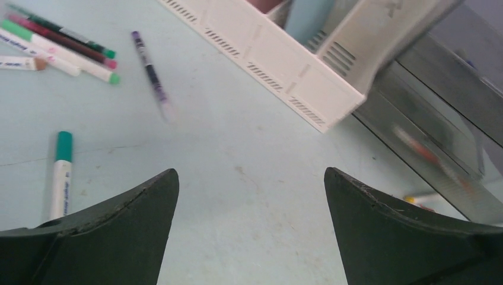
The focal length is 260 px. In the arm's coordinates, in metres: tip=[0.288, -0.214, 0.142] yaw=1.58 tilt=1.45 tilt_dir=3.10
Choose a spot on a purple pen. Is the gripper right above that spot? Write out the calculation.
Purple pen: at (161, 95)
Going straight down, the gripper lands at: (199, 227)
Gap right in the picture ≈ -0.063 m
Gap up in the picture ≈ 0.145 m
Picture right, in the arm's axes = (cos(yaw), sin(yaw)) = (cos(1.58), sin(1.58)) = (-0.009, 1.000)
Picture up, in the arm's axes = (-sin(yaw), cos(yaw)) = (-1.000, -0.009)
Move = gap right × picture right + gap up × picture up = -0.063 × (-0.009, 1.000) + 0.145 × (-1.000, -0.009) = (-0.144, -0.064) m
Target = tip + move = (0.288, -0.214) + (-0.144, -0.064) = (0.144, -0.278) m
Distance to move = √((-0.144)² + (-0.064)²) = 0.158 m
Lined up (within 0.02 m)? 0.158 ≥ 0.02, so no
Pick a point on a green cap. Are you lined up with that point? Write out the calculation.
Green cap: at (65, 139)
Going straight down, the gripper lands at: (199, 227)
Gap right in the picture ≈ -0.135 m
Gap up in the picture ≈ 0.065 m
Picture right, in the arm's axes = (cos(yaw), sin(yaw)) = (cos(1.58), sin(1.58)) = (-0.009, 1.000)
Picture up, in the arm's axes = (-sin(yaw), cos(yaw)) = (-1.000, -0.009)
Move = gap right × picture right + gap up × picture up = -0.135 × (-0.009, 1.000) + 0.065 × (-1.000, -0.009) = (-0.064, -0.136) m
Target = tip + move = (0.288, -0.214) + (-0.064, -0.136) = (0.224, -0.350) m
Distance to move = √((-0.064)² + (-0.136)²) = 0.150 m
Lined up (within 0.02 m)? 0.150 ≥ 0.02, so no
